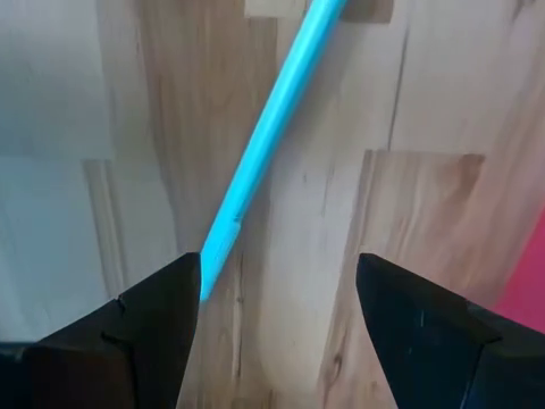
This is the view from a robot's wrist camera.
* **the spot at (x=57, y=136) depth:** 12 centimetres
* **the spot at (x=57, y=136) to the spot at (x=41, y=75) dist:** 2 centimetres
* **depth to the spot at (x=41, y=75):** 11 centimetres
* **the spot at (x=141, y=320) distance from viewpoint:** 6 centimetres
* **depth of the spot at (x=64, y=36):** 11 centimetres
* **lens-to-spot at (x=220, y=67) distance:** 12 centimetres
* **range to the spot at (x=147, y=224):** 14 centimetres
* **estimated depth of the spot at (x=97, y=176):** 13 centimetres
